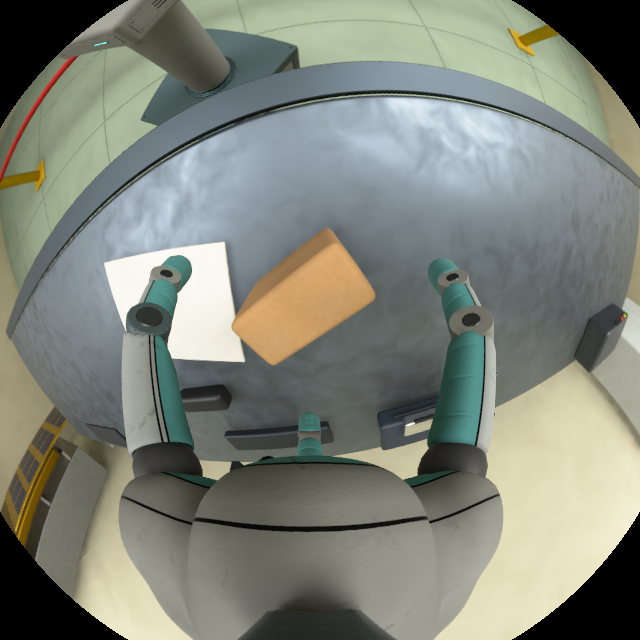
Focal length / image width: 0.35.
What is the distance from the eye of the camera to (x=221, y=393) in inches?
16.04

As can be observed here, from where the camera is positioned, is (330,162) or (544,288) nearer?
(330,162)

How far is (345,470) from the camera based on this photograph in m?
0.028

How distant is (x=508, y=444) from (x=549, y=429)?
0.357 meters

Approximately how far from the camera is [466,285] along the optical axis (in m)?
0.104

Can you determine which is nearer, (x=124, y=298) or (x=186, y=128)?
(x=186, y=128)

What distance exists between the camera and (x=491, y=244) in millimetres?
301

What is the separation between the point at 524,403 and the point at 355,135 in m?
1.765

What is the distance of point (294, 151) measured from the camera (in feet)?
0.779

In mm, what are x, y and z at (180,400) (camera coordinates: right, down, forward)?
(-49, 28, 65)

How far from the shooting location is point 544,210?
0.255 meters

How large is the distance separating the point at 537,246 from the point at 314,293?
48.8 cm

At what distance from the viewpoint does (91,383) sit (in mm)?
458

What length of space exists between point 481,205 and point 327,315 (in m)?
0.322

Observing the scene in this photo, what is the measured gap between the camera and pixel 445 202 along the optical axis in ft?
0.891

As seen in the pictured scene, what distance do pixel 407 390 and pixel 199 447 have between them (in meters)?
0.669

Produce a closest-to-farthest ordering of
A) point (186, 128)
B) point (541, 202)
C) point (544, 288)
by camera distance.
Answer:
point (186, 128) → point (541, 202) → point (544, 288)

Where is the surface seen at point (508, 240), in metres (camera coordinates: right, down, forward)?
(0.349, -0.147, 0.295)

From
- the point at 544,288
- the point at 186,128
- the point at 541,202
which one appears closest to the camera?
the point at 186,128

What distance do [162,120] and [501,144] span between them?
1.055 meters

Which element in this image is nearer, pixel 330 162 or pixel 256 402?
pixel 330 162

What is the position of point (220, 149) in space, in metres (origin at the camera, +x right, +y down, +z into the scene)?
(-0.137, -0.235, 0.226)

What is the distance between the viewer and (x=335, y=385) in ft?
1.452
